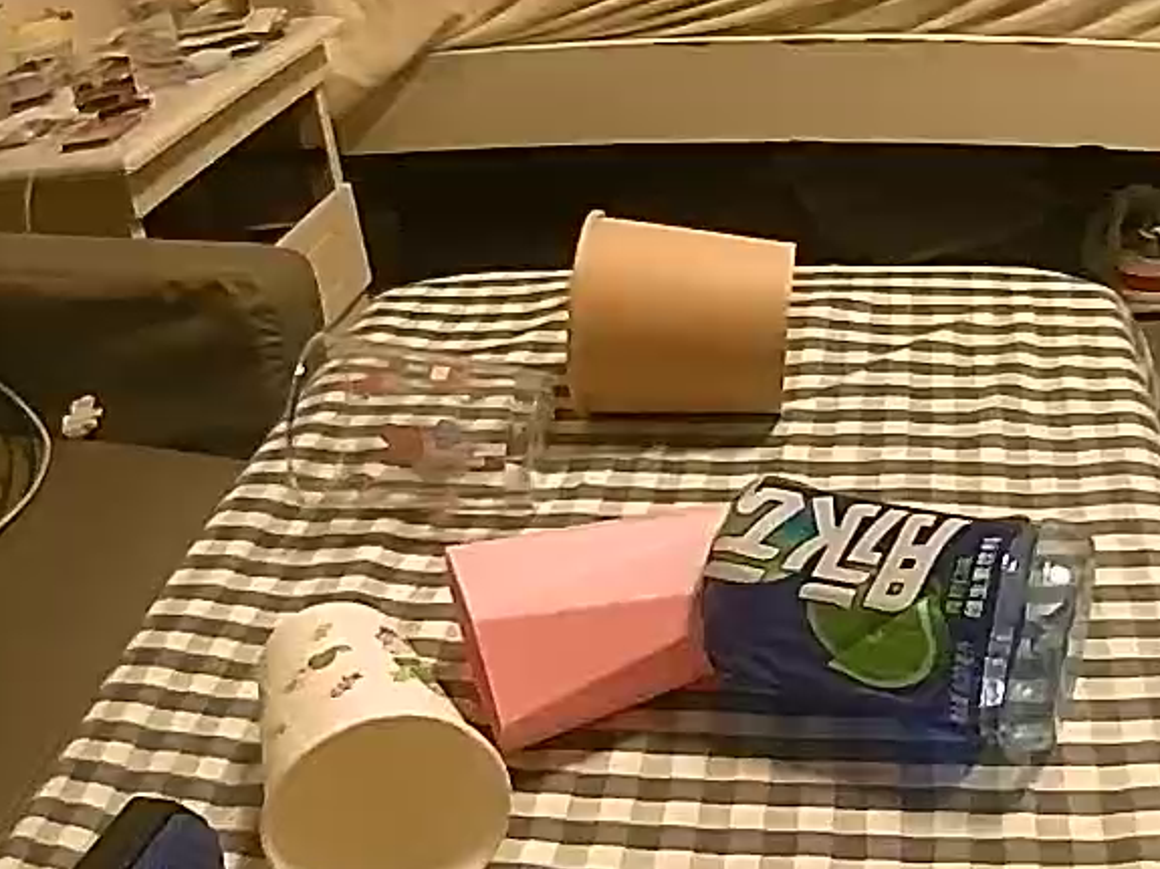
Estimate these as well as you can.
**Question:** Placing a thin print of this photo face down on a lightbox and looking down through the paper, which side would the white paper cup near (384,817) appear on: right or left?
**Answer:** Right

**Question:** Could the gripper sweep through the whole left half of the photo and hit the white paper cup?
**Answer:** Yes

